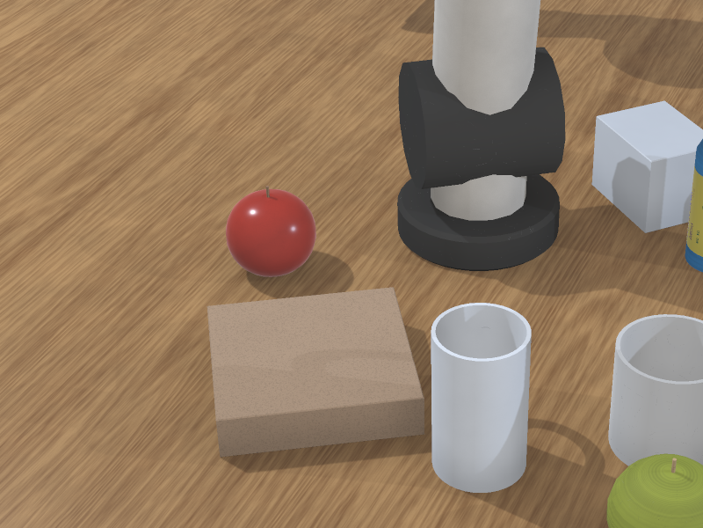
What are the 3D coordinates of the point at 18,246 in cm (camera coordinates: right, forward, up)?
(-30.1, 130.3, 1.5)

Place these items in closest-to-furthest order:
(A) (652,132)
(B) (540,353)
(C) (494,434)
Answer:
1. (C) (494,434)
2. (B) (540,353)
3. (A) (652,132)

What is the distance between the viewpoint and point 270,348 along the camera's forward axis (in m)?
1.100

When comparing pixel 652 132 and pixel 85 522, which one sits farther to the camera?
pixel 652 132

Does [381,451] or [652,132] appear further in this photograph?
[652,132]

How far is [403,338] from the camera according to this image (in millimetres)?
1104

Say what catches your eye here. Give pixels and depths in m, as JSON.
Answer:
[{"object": "mug", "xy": [480, 396], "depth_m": 0.961}]

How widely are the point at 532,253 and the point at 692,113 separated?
33.1cm

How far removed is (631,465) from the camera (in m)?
0.934

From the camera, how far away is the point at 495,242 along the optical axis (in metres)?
1.222

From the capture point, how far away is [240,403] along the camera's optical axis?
1045 mm

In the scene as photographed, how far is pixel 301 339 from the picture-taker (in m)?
1.108

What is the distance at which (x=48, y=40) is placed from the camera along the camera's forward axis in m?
1.681

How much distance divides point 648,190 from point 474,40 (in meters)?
0.232

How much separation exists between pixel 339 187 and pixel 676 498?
56.5cm

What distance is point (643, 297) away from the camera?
1.200m

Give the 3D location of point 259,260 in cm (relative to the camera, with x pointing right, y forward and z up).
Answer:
(-7.7, 121.0, 0.3)

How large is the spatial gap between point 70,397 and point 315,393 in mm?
201
